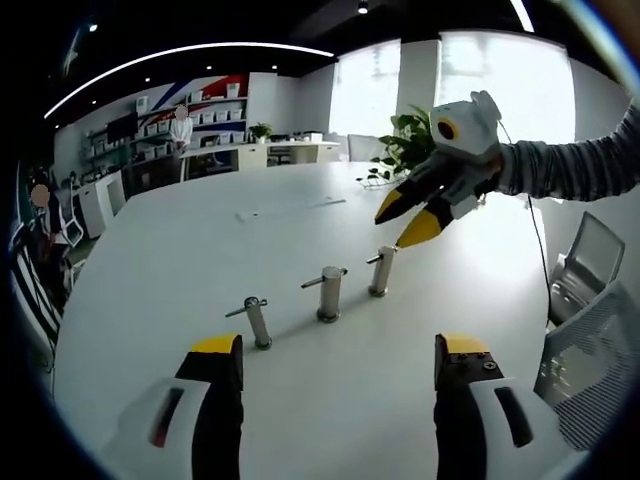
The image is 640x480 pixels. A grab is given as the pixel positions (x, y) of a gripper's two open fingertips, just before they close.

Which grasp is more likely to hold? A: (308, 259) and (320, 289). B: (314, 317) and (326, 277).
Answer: B

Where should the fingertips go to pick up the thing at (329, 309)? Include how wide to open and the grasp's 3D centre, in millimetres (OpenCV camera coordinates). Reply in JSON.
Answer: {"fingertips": [[316, 275], [318, 320]], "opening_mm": 66, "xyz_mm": [-16, 54, 215]}

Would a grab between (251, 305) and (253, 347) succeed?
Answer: Yes

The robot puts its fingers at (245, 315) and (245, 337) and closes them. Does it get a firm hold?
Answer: Yes

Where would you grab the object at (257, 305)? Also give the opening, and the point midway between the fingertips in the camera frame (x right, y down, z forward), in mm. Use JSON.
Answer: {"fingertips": [[237, 307], [271, 349]], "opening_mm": 61, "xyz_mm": [-73, 75, 173]}

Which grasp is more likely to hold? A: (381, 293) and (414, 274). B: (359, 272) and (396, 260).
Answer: B

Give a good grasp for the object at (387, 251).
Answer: [[357, 265], [400, 271]]

